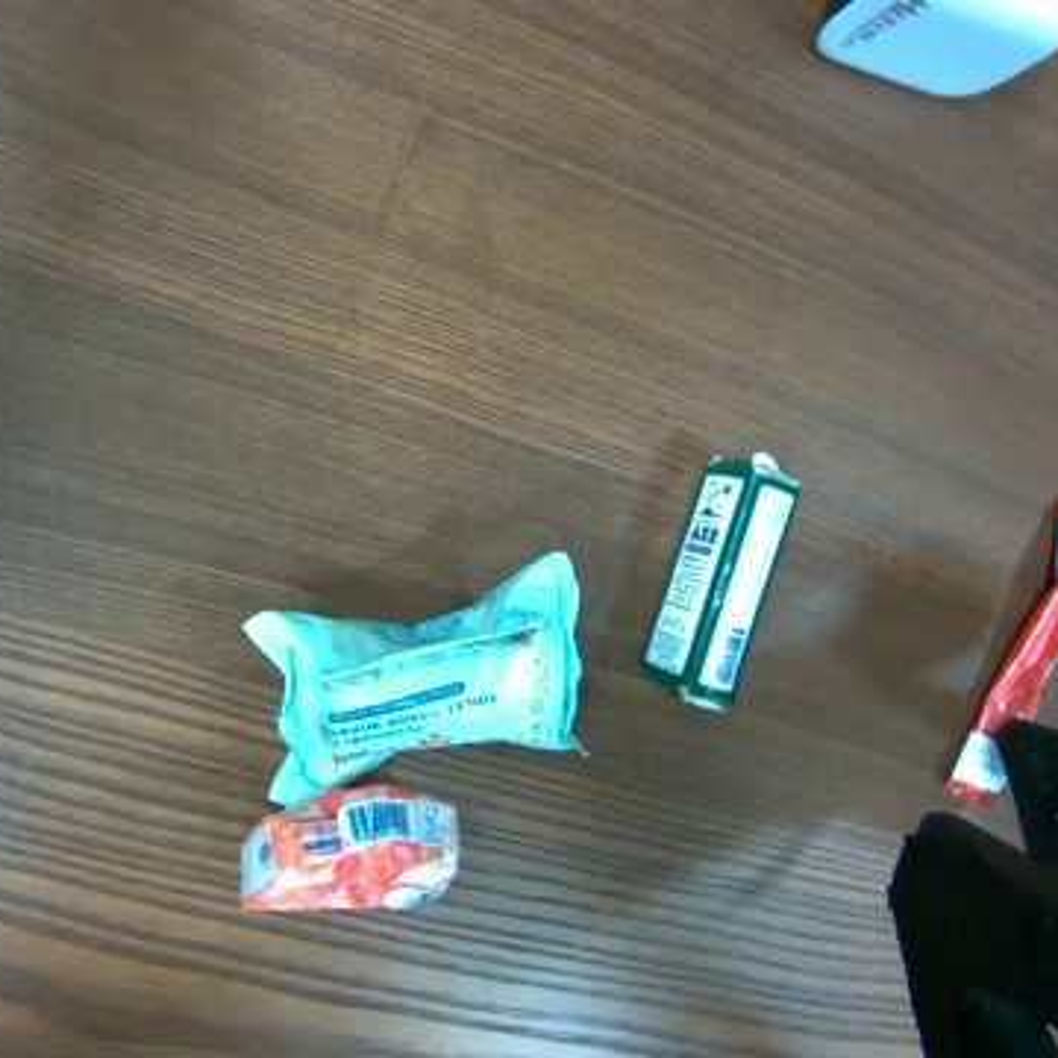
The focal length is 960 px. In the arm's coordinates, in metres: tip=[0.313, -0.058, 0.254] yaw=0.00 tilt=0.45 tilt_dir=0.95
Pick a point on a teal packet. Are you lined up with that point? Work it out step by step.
Teal packet: at (468, 677)
Going straight down, the gripper lands at: (228, 553)
Offset right in the picture ≈ 0.079 m
Offset up in the picture ≈ -0.040 m
Picture right, in the arm's axes = (cos(yaw), sin(yaw)) = (cos(0.00), sin(0.00)) = (1.000, 0.000)
Picture up, in the arm's axes = (-sin(yaw), cos(yaw)) = (0.000, 1.000)
Move = offset right * picture right + offset up * picture up = 0.079 * (1.000, 0.000) + (-0.040) * (0.000, 1.000) = (0.079, -0.040) m
Target = tip + move = (0.313, -0.058) + (0.079, -0.040) = (0.392, -0.098) m
Length of the move = sqrt(0.079^2 + (-0.040)^2) = 0.089 m
Lined up (within 0.02 m)? 0.089 >= 0.02, so no
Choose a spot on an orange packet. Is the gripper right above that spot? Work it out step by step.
Orange packet: at (351, 853)
Going straight down, the gripper lands at: (228, 553)
Offset right in the picture ≈ 0.037 m
Offset up in the picture ≈ -0.099 m
Picture right, in the arm's axes = (cos(yaw), sin(yaw)) = (cos(0.00), sin(0.00)) = (1.000, 0.000)
Picture up, in the arm's axes = (-sin(yaw), cos(yaw)) = (0.000, 1.000)
Move = offset right * picture right + offset up * picture up = 0.037 * (1.000, 0.000) + (-0.099) * (0.000, 1.000) = (0.037, -0.099) m
Target = tip + move = (0.313, -0.058) + (0.037, -0.099) = (0.350, -0.157) m
Length of the move = sqrt(0.037^2 + (-0.099)^2) = 0.106 m
Lined up (within 0.02 m)? 0.106 >= 0.02, so no
